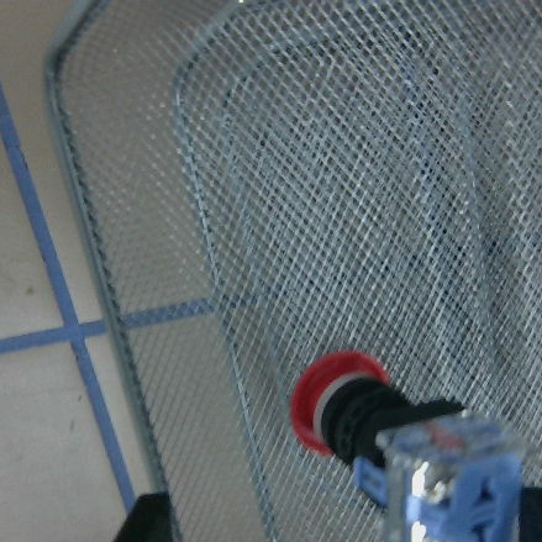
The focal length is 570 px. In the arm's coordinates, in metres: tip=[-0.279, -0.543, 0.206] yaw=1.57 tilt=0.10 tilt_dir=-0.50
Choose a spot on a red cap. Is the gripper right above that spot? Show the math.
Red cap: pixel (336, 364)
Spot straight below the gripper: (336, 374)
Gap right in the image ≈ 0.000 m
Gap up in the image ≈ 0.002 m
Image right, in the arm's axes = (cos(yaw), sin(yaw)) = (cos(1.57), sin(1.57)) = (0.001, 1.000)
Image up, in the arm's axes = (-sin(yaw), cos(yaw)) = (-1.000, 0.001)
Move = gap right × image right + gap up × image up = 0.000 × (0.001, 1.000) + 0.002 × (-1.000, 0.001) = (-0.002, 0.000) m
Goal = tip + move = (-0.279, -0.543) + (-0.002, 0.000) = (-0.281, -0.543) m
Length of the move = √((-0.002)² + 0.000²) = 0.002 m
Lined up (within 0.02 m)? 0.002 < 0.02, so yes
